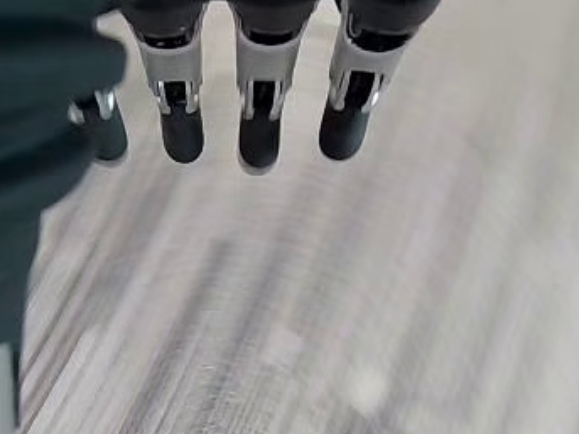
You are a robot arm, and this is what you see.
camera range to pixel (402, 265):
62.5 centimetres.
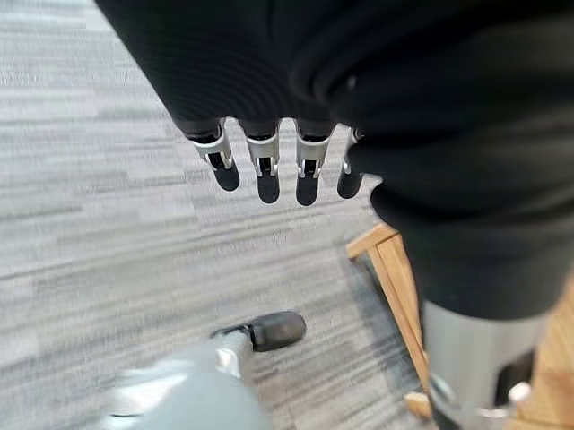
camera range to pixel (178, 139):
65.5 centimetres.
